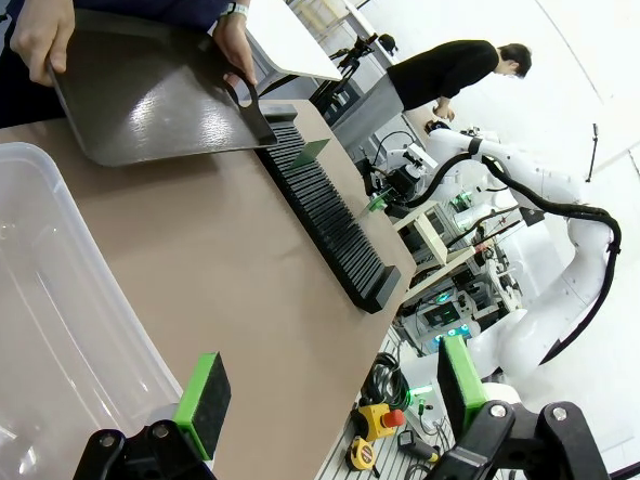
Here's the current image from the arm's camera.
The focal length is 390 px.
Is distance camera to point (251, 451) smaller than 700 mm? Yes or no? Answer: yes
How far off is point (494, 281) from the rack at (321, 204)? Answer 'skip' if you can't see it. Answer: Approximately 2358 mm.
